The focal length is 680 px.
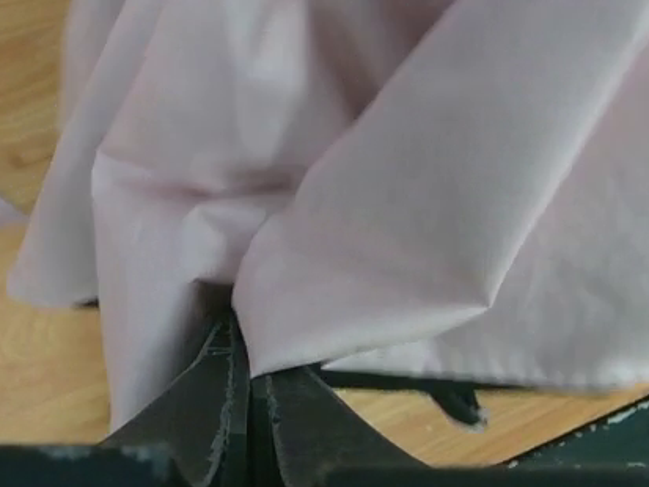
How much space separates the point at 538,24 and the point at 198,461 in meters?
0.083

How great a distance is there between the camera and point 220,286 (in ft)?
0.374

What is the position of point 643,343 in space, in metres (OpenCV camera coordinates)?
(0.058, 0.018, 0.131)

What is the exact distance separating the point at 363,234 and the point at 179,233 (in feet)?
0.098

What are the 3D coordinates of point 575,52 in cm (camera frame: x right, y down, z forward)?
(3.9, -3.0, 11.1)

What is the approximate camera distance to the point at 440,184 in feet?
0.356

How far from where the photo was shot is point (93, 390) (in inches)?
13.74

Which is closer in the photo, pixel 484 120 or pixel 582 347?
pixel 484 120

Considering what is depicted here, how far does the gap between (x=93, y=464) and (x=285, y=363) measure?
0.075 m

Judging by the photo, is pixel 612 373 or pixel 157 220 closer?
pixel 157 220

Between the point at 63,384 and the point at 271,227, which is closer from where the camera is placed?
the point at 271,227

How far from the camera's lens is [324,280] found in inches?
4.19

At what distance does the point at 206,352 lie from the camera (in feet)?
0.365

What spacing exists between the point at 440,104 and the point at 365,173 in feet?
0.052

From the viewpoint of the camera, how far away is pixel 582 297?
13.0 cm

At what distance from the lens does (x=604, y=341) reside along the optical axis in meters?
0.132

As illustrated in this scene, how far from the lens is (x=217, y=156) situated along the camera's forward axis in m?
0.113

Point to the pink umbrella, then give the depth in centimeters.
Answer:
[459, 123], 10.8 centimeters
